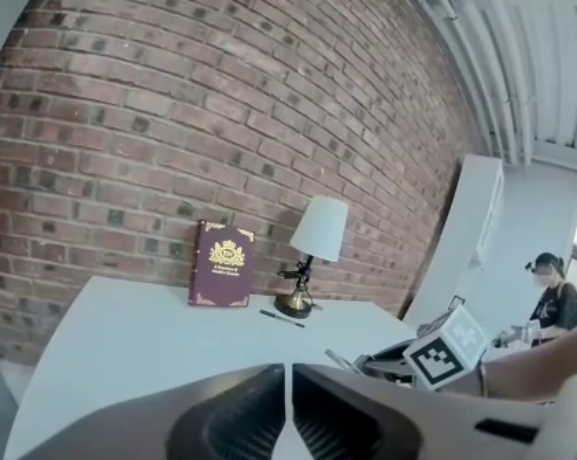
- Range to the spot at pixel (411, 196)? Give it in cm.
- 104.5 centimeters
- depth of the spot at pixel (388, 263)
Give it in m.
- 1.088 meters
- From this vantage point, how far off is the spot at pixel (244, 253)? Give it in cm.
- 56.7 centimeters
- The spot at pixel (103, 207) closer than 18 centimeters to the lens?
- No
